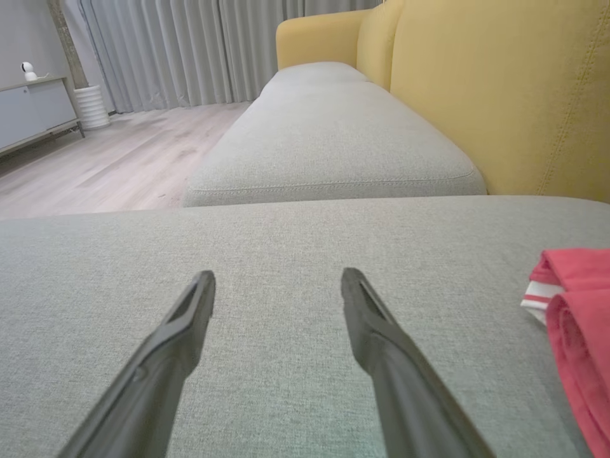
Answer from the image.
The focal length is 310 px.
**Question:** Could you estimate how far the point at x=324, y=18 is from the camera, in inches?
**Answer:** I'd estimate 96.3 inches.

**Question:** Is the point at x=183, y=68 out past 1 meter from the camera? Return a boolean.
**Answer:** True

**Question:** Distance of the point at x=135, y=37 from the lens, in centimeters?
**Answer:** The point at x=135, y=37 sits about 316.0 centimeters away.

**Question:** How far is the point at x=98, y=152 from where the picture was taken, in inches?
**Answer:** About 83.0 inches.

